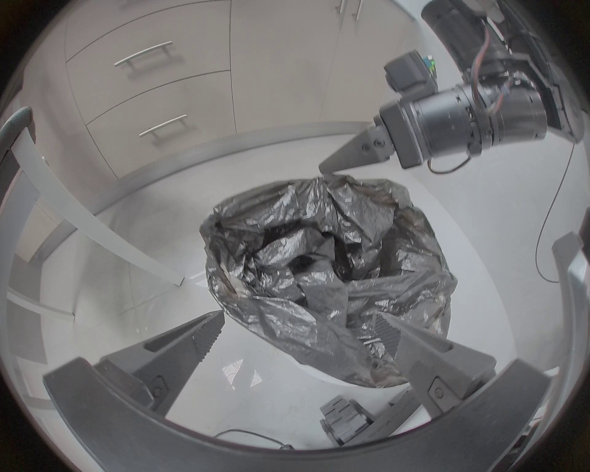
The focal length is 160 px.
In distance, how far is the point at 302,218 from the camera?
12.4cm

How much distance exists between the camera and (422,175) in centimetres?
67.3

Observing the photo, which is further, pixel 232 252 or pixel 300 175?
pixel 300 175

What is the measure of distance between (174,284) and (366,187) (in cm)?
46.1

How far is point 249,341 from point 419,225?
1.255ft

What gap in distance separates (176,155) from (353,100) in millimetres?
815

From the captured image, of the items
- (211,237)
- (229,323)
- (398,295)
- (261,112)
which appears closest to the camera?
(211,237)

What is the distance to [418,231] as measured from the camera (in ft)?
0.588

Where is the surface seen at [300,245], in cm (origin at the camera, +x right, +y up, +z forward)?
(0.5, -0.7, 12.1)

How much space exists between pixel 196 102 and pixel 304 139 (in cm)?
53.6

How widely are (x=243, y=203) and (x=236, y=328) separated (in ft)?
1.066

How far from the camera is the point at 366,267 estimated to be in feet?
0.645

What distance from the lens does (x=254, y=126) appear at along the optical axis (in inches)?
20.26

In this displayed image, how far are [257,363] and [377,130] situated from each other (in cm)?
41.9

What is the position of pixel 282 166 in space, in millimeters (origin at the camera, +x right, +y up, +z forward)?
(-48, 278, 601)

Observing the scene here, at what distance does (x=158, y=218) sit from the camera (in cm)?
42.2

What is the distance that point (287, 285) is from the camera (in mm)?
115

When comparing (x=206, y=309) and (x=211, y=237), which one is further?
(x=206, y=309)

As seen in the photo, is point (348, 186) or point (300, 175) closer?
point (348, 186)

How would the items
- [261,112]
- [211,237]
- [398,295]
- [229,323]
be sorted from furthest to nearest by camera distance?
[261,112] → [229,323] → [398,295] → [211,237]

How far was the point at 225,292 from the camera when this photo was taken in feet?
0.334

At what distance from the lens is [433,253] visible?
165 mm

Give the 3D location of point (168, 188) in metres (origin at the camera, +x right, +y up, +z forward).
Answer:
(-0.474, 0.182, 0.486)
